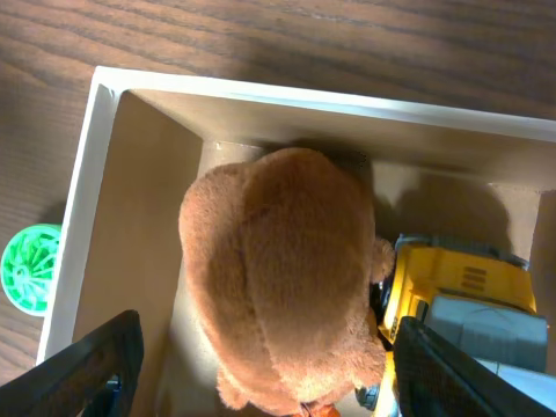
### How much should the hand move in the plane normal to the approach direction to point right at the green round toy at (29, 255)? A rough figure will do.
Left: 132 mm; down: 39 mm.

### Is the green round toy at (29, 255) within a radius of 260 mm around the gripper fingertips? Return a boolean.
True

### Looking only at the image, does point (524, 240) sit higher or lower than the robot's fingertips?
Higher.

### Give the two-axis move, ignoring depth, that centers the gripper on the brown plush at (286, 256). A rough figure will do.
Right: 7 mm; up: 5 mm.

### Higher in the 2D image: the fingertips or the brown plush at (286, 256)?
The brown plush at (286, 256).

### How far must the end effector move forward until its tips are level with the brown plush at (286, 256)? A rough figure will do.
About 34 mm.

